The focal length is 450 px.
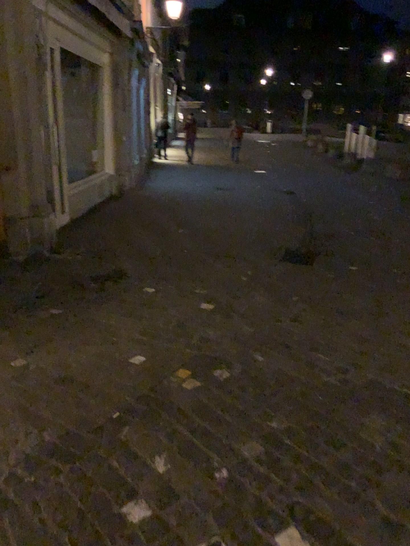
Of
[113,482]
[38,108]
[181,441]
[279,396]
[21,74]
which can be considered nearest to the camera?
[113,482]

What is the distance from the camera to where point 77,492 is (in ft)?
5.41

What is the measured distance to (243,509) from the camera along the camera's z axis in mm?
1604

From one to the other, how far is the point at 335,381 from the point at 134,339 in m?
1.28

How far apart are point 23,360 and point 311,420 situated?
1626 mm

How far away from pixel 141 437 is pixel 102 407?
31 centimetres

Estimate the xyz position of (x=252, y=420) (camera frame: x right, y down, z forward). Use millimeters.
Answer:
(225, 720, 2129)

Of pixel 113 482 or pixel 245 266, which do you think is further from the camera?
pixel 245 266

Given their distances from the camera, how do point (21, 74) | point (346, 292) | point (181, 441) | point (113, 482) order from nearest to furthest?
point (113, 482)
point (181, 441)
point (346, 292)
point (21, 74)

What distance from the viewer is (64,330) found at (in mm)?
3043

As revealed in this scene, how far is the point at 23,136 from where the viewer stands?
4531mm

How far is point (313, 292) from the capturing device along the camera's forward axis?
4.03 metres

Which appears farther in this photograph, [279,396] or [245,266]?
[245,266]

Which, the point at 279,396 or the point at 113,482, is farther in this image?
the point at 279,396

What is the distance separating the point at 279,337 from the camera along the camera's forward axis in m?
3.08

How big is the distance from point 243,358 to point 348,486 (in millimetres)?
1104

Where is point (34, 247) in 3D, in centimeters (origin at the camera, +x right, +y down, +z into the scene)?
(-181, -21, 482)

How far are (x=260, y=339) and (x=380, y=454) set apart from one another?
1210 mm

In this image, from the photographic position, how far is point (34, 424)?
6.70ft

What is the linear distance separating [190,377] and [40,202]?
3.20 m

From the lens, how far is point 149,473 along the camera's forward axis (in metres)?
1.76

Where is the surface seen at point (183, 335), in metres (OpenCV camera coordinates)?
(-0.14, 0.46, 3.07)

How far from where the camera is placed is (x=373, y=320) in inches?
134
